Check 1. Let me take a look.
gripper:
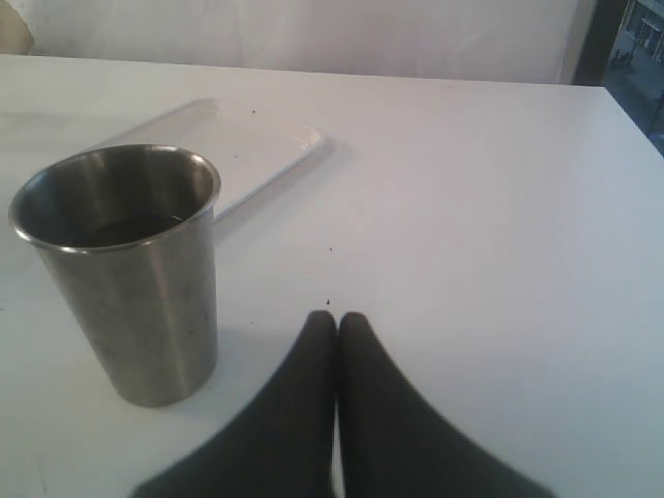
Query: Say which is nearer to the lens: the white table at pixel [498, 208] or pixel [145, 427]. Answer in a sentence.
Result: Pixel [145, 427] is closer to the camera.
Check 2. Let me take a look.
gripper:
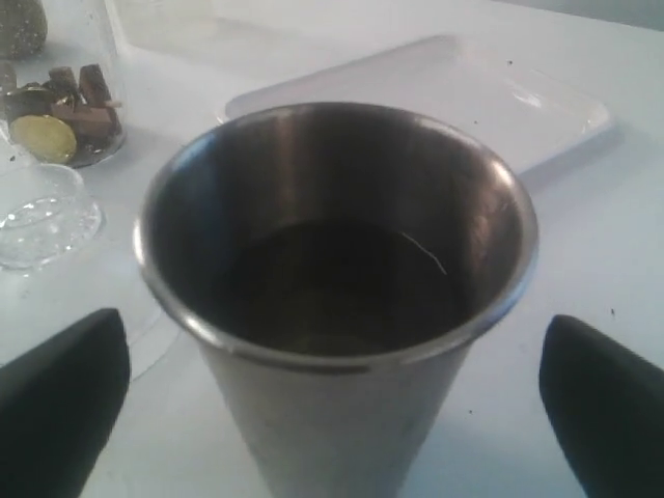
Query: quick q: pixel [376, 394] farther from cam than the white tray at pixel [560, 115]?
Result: no
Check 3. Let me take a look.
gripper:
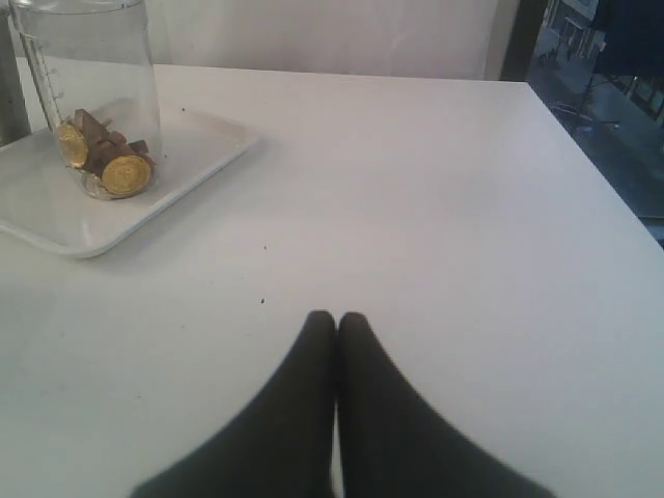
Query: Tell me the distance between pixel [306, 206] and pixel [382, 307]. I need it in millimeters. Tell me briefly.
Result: roughly 136 millimeters
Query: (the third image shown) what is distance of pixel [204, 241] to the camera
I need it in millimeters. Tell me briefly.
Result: 402 millimeters, roughly.
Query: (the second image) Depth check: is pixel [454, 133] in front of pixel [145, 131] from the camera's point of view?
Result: yes
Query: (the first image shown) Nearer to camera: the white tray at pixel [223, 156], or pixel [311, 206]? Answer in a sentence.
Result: It's pixel [311, 206].
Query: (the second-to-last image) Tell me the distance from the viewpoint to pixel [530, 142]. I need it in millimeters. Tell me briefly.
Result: 363 millimeters from the camera.
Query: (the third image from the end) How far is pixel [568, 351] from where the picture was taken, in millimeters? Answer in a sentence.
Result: The depth is 323 millimeters.
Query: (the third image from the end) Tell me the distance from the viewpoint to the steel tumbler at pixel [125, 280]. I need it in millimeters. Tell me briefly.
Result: 220 millimeters, roughly.
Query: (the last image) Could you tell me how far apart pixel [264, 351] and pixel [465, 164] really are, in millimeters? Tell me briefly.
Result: Around 313 millimeters.
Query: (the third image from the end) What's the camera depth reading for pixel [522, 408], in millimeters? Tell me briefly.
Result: Around 289 millimeters.
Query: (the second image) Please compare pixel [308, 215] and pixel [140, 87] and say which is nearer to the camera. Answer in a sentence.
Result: That would be pixel [308, 215].
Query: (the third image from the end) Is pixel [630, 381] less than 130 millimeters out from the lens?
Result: no
